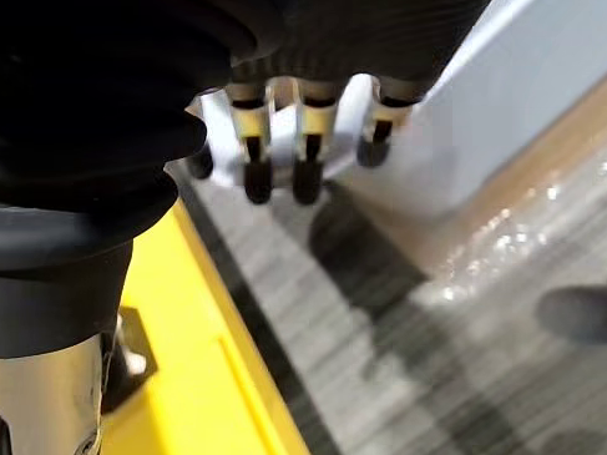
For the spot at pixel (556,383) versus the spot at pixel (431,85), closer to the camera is the spot at pixel (431,85).
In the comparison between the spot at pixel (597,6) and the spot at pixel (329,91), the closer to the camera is the spot at pixel (329,91).
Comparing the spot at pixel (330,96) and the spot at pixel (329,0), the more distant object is the spot at pixel (330,96).
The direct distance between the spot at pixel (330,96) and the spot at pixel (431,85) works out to 0.027 m.
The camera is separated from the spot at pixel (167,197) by 0.068 m.
